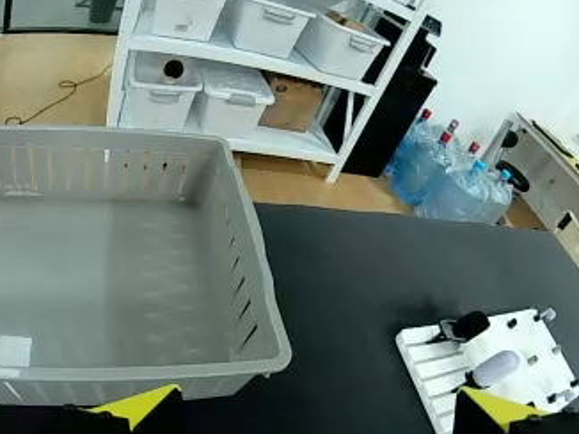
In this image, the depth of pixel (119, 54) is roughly 48.6 in.
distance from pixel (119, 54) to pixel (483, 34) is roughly 80.8 in
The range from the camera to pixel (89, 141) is 12.7 in.
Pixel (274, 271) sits 14.5 in from the camera.
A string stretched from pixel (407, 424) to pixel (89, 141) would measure 15.6 in.
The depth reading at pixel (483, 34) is 76.4 in.
